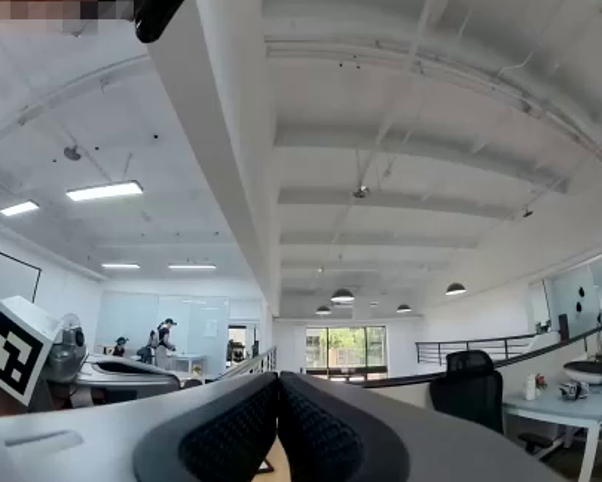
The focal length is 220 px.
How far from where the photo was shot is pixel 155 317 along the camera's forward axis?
4730mm

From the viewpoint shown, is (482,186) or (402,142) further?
(482,186)

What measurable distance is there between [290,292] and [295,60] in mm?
5866

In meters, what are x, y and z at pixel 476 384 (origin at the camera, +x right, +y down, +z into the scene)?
(1.117, 0.853, 1.040)

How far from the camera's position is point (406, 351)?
5665 mm

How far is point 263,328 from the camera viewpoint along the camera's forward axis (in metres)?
5.34

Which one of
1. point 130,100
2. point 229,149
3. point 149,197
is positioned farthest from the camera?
point 149,197

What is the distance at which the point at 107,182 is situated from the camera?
3077mm

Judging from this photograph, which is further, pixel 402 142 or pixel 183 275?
pixel 183 275

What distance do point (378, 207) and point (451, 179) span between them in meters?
1.45

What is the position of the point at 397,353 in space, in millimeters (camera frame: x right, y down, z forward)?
(2806, 3127, 5666)

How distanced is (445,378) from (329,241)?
4.32 metres

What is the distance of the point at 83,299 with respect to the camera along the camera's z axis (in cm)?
412.0

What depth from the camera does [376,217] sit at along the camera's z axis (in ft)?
15.82

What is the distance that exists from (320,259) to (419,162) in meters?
3.66

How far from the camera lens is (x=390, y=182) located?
3.87 meters

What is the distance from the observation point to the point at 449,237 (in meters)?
5.47

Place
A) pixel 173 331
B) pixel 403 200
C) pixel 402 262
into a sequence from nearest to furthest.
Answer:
pixel 403 200, pixel 173 331, pixel 402 262

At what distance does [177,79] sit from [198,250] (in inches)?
209.40

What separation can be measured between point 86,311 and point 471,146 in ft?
28.80

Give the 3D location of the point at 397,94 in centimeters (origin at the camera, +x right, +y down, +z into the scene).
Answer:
(109.3, -165.4, 223.7)

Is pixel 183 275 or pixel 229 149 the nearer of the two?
pixel 229 149

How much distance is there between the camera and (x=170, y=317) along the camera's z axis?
191.87 inches
